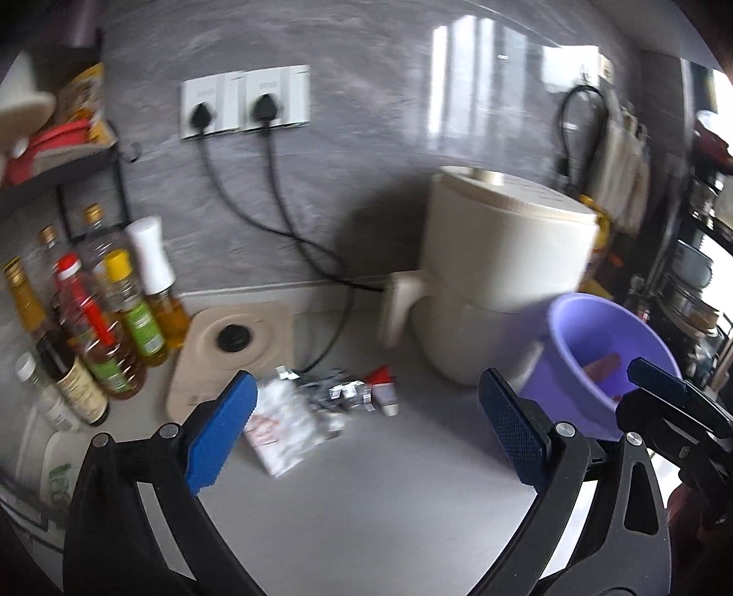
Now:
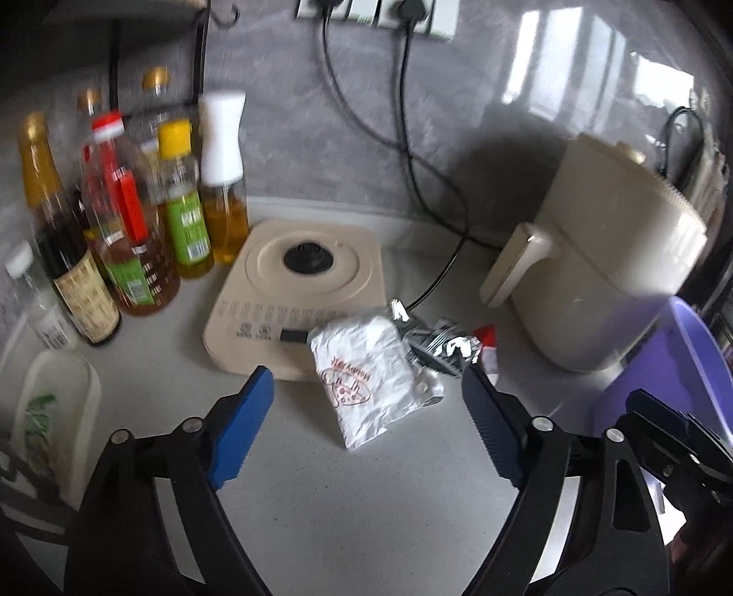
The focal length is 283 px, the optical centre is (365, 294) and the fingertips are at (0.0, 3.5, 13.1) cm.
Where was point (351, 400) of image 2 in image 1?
[266, 441]
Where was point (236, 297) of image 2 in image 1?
[184, 378]
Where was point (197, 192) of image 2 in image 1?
[144, 300]
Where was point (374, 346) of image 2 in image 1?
[278, 400]
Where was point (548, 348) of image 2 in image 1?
[447, 372]
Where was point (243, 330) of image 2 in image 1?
[193, 401]
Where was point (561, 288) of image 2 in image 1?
[442, 320]
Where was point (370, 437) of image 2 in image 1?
[288, 465]
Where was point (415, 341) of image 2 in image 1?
[307, 392]
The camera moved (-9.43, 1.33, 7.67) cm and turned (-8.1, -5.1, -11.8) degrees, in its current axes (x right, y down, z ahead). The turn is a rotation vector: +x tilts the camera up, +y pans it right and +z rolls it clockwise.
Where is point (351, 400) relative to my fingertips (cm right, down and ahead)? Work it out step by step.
Match in image 1: (266, 441)
Lens distortion: too large to triangulate
Depth by eye ≈ 20.5 cm
Right of the camera ≈ -1.1 cm
Down from the camera ≈ 8.1 cm
Offset = (right, down, depth) − fingertips = (-1.1, 8.1, 20.5) − (0.0, 3.5, 13.1) = (-1.1, 4.6, 7.4) cm
Would closing now pinch that exact spot? no
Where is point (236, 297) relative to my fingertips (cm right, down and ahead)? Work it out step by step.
Match in image 1: (184, 378)
Lens distortion: too large to triangulate
Depth by eye ≈ 25.6 cm
Right of the camera ≈ -12.7 cm
Down from the camera ≈ 0.3 cm
Offset = (right, down, depth) − fingertips = (-12.7, 0.3, 25.6) − (0.0, 3.5, 13.1) = (-12.7, -3.2, 12.5) cm
Would closing now pinch that exact spot? no
